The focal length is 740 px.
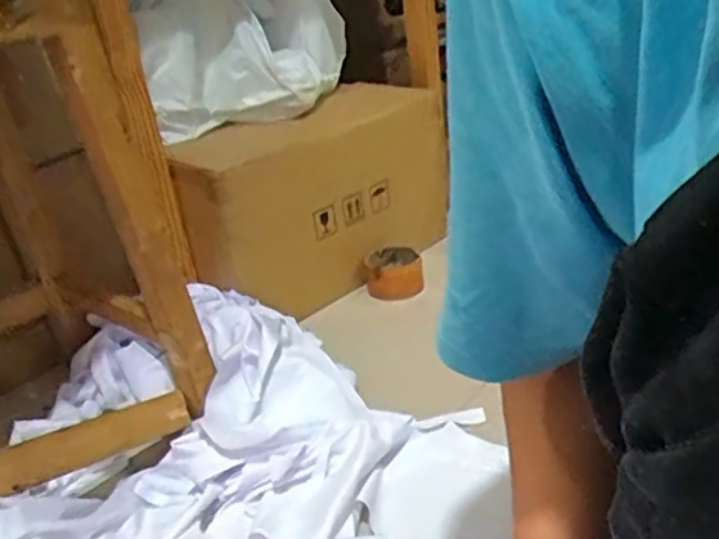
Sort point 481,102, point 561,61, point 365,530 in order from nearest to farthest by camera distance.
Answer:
1. point 561,61
2. point 481,102
3. point 365,530

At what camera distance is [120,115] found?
822 millimetres

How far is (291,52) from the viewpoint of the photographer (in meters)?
1.03

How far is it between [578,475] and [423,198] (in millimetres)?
730

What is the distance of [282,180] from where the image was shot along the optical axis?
90.3 centimetres

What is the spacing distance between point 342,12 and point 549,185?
0.98m

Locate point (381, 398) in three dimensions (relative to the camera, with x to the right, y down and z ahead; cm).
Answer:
(3.1, 18.1, 104.5)

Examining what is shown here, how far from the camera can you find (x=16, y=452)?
625 mm

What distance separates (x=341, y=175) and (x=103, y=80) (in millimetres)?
341

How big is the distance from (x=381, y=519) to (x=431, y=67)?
0.76 metres

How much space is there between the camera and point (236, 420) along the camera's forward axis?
741mm

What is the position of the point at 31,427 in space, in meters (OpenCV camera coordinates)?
(-0.346, 0.167, 0.803)

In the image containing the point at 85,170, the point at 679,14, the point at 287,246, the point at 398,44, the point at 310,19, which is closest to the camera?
the point at 679,14

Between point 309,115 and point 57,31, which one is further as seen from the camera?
point 309,115

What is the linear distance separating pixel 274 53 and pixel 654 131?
2.707 feet

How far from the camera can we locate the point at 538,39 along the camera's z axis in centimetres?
23.7

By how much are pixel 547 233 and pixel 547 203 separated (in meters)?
0.02

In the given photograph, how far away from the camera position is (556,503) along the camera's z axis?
43.1 centimetres

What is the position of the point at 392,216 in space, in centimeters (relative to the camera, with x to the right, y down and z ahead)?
(4.9, -7.7, 108.3)

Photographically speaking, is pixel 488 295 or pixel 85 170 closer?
pixel 488 295

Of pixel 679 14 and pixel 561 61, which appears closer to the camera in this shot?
pixel 679 14

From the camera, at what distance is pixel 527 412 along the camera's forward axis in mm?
461

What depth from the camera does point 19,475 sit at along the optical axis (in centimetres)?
63.1
